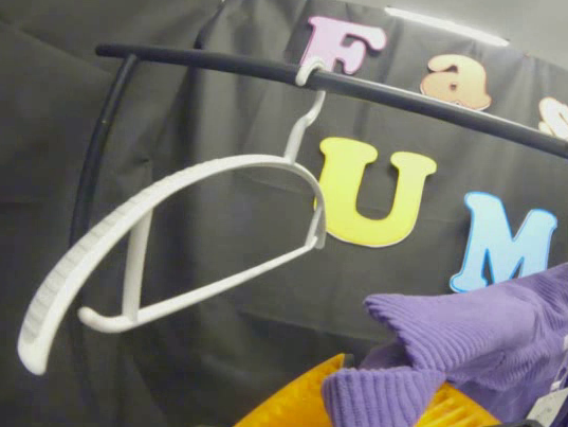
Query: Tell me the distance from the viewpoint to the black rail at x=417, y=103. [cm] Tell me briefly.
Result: I'd estimate 25.5 centimetres.
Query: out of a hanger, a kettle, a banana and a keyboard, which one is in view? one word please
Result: hanger
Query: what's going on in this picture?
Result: a white plastic hanger hangs from a black rail in front of a dark backdrop with colourful letters, with some purple ribbed fabric and something orange-yellow below.
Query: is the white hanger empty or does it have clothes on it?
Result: it's empty, with nothing hanging on it.
